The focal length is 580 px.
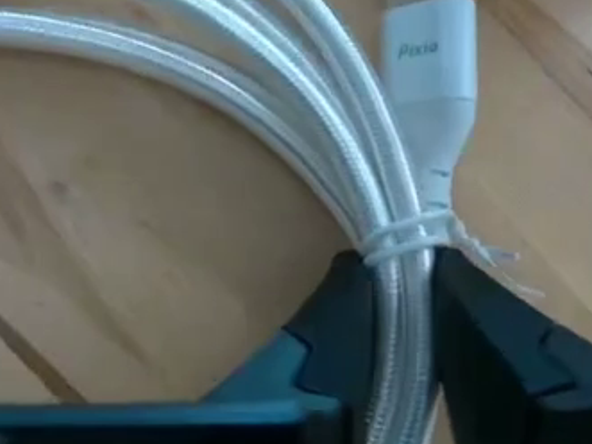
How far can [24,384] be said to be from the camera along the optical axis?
0.340 ft

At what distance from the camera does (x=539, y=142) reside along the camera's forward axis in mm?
122

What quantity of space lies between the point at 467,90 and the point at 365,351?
58 mm

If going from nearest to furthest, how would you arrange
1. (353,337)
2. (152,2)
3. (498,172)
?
(353,337)
(152,2)
(498,172)

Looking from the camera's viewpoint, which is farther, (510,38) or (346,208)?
(510,38)

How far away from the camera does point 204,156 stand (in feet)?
0.363

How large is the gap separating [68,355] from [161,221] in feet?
0.089

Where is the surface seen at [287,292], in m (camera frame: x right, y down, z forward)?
(-0.001, 0.013, 0.111)

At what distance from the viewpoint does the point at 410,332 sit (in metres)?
0.096

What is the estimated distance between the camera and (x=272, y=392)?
62mm

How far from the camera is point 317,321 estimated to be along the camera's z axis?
0.078 meters

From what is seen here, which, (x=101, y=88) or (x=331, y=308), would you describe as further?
(x=101, y=88)

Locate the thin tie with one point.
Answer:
(408,240)

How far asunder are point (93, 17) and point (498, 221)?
8.8 cm

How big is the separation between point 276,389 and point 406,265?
4.1 centimetres

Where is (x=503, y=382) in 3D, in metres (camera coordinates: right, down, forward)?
(0.026, 0.020, 0.071)

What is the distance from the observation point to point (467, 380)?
0.281ft

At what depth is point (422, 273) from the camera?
3.79 inches
